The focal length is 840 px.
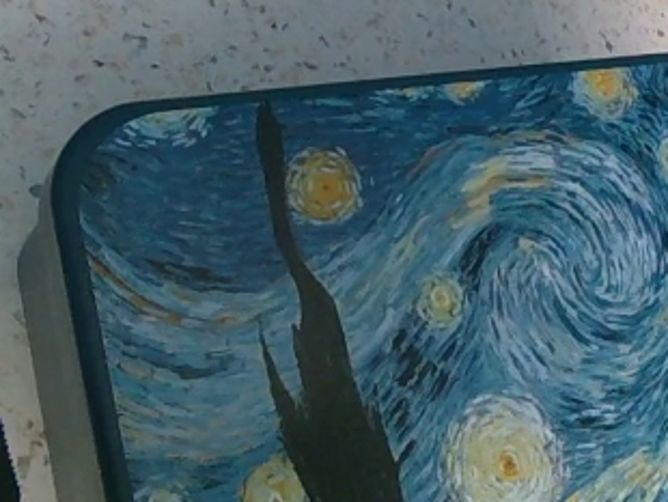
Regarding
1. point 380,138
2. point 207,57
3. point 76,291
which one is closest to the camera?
point 76,291

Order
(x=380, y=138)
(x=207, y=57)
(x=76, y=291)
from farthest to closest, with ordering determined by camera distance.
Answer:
(x=207, y=57) > (x=380, y=138) > (x=76, y=291)

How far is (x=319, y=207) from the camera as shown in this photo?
0.133m

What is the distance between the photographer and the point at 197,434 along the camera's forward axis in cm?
12.0

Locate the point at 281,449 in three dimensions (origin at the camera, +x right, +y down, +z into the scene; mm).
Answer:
(-7, 28, 125)

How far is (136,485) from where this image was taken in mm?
116

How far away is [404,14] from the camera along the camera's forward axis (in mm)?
240

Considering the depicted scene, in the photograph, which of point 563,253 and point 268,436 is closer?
point 268,436

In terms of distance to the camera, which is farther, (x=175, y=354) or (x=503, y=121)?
(x=503, y=121)

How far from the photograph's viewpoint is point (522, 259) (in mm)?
149

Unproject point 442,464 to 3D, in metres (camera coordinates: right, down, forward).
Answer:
(0.017, 0.033, 0.135)

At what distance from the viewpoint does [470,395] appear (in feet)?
0.458

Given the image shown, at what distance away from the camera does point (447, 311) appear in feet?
0.459

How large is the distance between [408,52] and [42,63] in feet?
0.327

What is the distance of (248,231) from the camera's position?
12.8cm

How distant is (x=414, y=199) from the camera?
141mm

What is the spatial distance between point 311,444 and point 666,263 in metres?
0.083

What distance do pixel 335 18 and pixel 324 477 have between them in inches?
5.56

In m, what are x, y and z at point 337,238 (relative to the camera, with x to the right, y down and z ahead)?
(0.001, -0.002, 0.134)

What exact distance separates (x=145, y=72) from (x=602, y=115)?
10.9cm

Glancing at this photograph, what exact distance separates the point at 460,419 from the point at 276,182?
0.158ft

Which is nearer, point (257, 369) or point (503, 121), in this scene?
point (257, 369)

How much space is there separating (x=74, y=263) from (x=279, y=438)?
0.124ft
